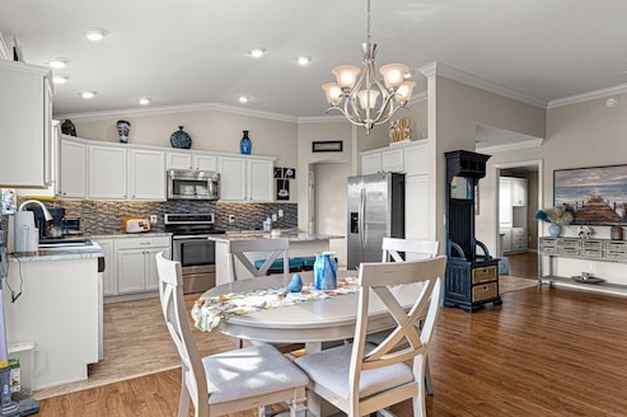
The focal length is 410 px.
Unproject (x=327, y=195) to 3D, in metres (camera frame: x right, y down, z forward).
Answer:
(0.26, -0.24, 7.56)

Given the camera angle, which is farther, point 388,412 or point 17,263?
point 17,263

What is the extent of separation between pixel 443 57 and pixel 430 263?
3.52m

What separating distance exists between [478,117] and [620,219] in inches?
97.0

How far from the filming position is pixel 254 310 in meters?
2.00

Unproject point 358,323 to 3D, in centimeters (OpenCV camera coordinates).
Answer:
(18, 47, 170)

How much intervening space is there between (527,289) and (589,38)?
359 cm

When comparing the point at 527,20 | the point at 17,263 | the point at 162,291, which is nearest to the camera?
the point at 162,291

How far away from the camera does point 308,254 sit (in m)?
5.10

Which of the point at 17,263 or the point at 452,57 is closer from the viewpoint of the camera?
the point at 17,263

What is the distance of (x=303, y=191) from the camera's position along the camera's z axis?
7.23 meters

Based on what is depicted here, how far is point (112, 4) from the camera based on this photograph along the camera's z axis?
3027 mm

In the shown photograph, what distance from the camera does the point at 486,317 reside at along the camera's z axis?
177 inches

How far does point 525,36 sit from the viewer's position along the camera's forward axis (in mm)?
3955

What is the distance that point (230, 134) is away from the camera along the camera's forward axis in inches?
265

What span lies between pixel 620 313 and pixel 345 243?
398 cm

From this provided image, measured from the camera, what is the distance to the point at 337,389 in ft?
5.98

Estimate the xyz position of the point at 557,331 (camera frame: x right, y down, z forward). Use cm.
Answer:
(239, 120, 396)

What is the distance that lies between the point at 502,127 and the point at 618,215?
79.0 inches

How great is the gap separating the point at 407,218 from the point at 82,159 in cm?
437

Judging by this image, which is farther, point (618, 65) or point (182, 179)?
point (182, 179)

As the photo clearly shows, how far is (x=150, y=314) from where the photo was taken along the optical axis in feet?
15.7

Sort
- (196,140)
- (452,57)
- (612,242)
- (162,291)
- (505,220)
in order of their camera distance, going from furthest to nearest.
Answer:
(505,220)
(196,140)
(612,242)
(452,57)
(162,291)
